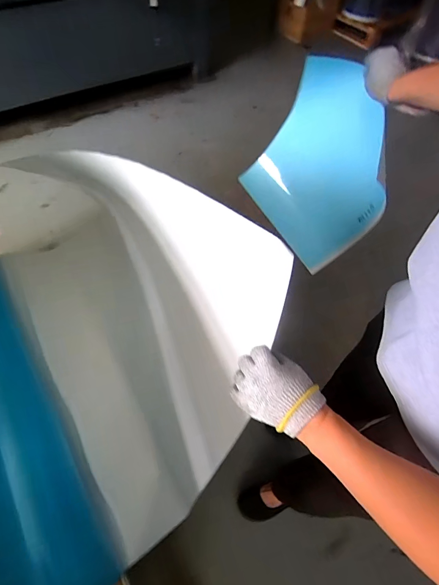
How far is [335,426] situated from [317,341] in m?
0.59

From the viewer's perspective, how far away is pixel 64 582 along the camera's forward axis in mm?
553

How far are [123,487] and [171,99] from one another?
2292mm

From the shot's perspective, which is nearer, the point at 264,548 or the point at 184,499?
the point at 184,499

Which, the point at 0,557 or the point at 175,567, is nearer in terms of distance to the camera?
the point at 0,557

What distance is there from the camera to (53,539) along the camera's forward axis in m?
0.61

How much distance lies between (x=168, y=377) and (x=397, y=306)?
0.60 metres

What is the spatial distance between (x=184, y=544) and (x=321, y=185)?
3.803ft

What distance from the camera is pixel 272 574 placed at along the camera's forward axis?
3.366 feet

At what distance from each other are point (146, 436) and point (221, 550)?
571 millimetres

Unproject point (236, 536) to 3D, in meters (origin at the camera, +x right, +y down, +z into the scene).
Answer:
(0.056, 0.818, 1.084)

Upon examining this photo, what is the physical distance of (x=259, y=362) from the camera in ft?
1.36

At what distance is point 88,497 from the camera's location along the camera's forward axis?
694mm

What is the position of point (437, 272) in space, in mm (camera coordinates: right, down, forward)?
(215, -20, 319)

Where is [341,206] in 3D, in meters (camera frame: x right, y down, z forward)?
(0.333, -0.235, 0.881)

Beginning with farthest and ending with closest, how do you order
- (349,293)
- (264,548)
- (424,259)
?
1. (264,548)
2. (349,293)
3. (424,259)

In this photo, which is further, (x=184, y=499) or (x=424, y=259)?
(x=184, y=499)

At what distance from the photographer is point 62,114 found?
203.2 cm

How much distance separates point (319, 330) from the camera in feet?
3.10

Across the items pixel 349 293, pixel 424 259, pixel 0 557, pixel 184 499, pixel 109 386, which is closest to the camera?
pixel 424 259

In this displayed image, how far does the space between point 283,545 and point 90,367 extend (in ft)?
2.94

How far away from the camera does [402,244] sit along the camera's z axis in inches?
34.02

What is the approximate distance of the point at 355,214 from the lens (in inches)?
33.77
